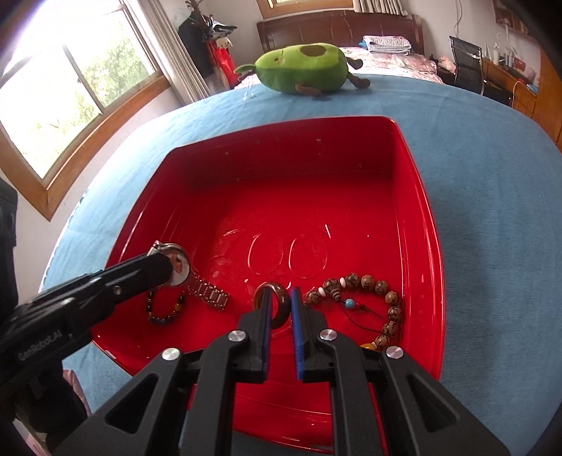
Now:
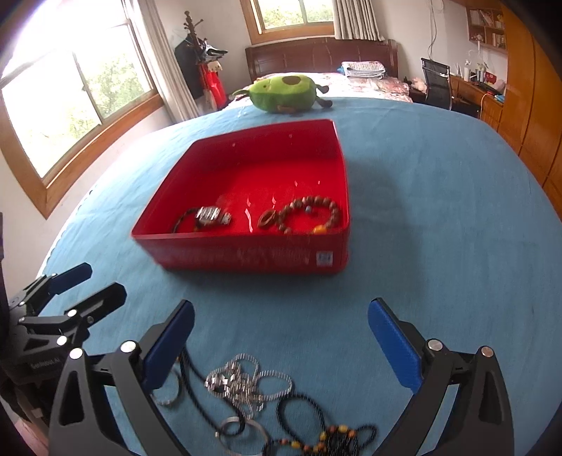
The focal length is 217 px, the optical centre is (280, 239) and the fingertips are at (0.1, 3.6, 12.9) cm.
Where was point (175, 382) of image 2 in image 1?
out of view
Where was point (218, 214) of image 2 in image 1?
[202, 292]
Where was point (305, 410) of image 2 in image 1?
out of view
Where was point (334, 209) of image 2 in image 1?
[394, 307]
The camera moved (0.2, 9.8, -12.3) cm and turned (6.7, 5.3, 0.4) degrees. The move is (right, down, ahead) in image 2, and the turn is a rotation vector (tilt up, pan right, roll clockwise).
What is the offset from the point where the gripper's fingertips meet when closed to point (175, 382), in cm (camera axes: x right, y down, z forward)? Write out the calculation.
Same point in image 1: out of view, so can't triangulate
Depth ≈ 16.9 cm
Right of the camera ≈ -11.0 cm
Down from the camera ≈ 14.8 cm
From the fingertips = (right, down, depth) - fingertips = (-11.0, 14.8, 16.9) - (0.1, 3.6, 12.9) = (-11.1, 11.2, 4.0) cm
If I closed now, would that point be between the fingertips? no
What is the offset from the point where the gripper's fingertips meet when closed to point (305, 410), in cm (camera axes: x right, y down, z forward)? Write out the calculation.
Same point in image 1: out of view, so can't triangulate
Depth ≈ 14.0 cm
Right of the camera ≈ 2.1 cm
Down from the camera ≈ 14.6 cm
From the fingertips = (right, down, depth) - fingertips = (2.1, 14.6, 14.0) - (0.1, 3.6, 12.9) = (2.0, 11.0, 1.1) cm
If I closed now, would that point be between the fingertips? no
